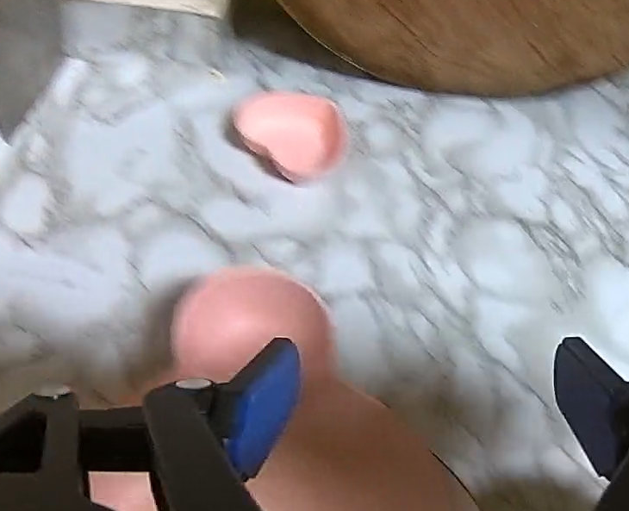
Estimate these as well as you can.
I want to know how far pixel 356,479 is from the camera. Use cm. 28.2
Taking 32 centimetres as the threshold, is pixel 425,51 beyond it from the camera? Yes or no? Yes.
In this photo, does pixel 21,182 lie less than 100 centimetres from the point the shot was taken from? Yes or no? Yes.
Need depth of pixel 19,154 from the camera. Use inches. 16.1
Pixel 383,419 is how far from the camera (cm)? 28.2
